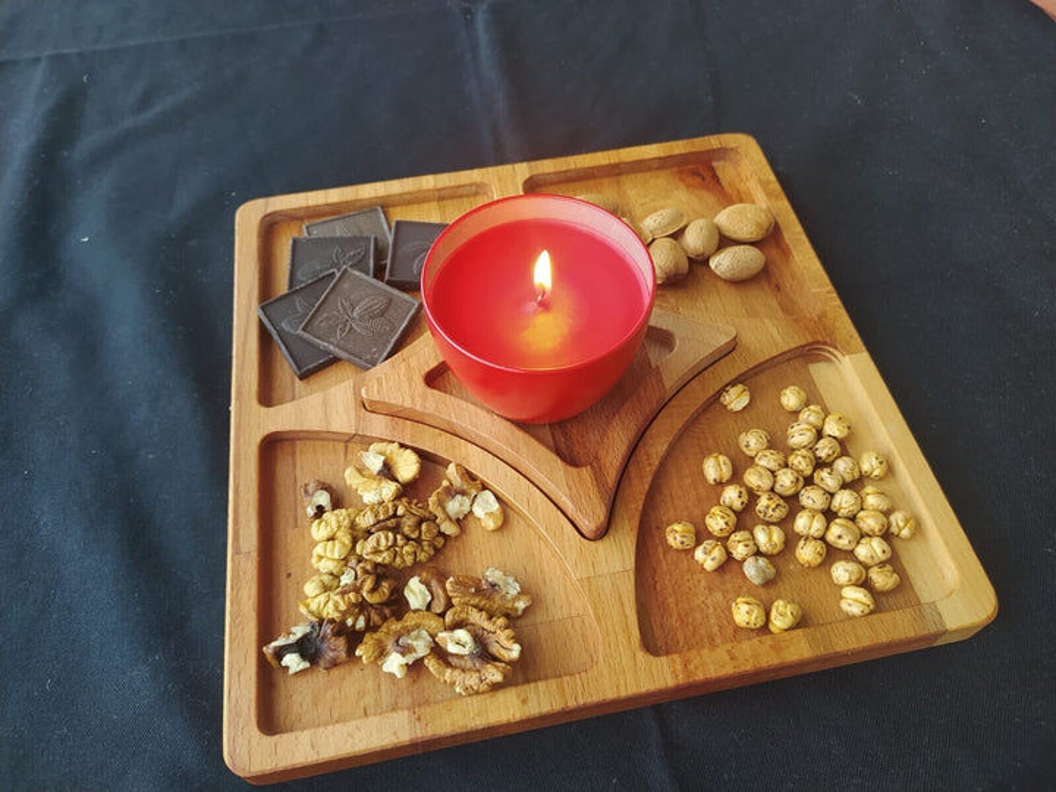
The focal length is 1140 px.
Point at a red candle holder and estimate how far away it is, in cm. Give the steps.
Location: (533, 317)
Edge pixels: (424, 299), (650, 308)
Size in pixels = sqrt((650 - 424)**2 + (308 - 299)**2) = 226 px
Actual size ~ 8.6 cm
Depth = focal length * actual size / size in pixels = 1140 * 8.6 / 226 = 43.4 cm
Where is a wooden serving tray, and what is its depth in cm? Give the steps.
Location: (571, 581)
Edge pixels: (231, 552), (899, 423)
Size in pixels = sqrt((899 - 231)**2 + (552 - 423)**2) = 680 px
Actual size ~ 26.7 cm
Depth = focal length * actual size / size in pixels = 1140 * 26.7 / 680 = 44.8 cm
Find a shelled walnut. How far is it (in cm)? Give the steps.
Location: (473, 650)
Edge pixels: (433, 675), (512, 627)
Size in pixels = sqrt((512 - 433)**2 + (675 - 627)**2) = 92 px
Actual size ~ 3.4 cm
Depth = focal length * actual size / size in pixels = 1140 * 3.4 / 92 = 42.1 cm
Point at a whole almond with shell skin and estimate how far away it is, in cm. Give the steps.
Location: (744, 222)
Edge pixels: (715, 222), (773, 222)
Size in pixels = 773 - 715 = 58 px
Actual size ~ 2.7 cm
Depth = focal length * actual size / size in pixels = 1140 * 2.7 / 58 = 53.1 cm
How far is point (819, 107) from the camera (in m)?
0.668
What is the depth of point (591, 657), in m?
0.422
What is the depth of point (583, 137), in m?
0.659
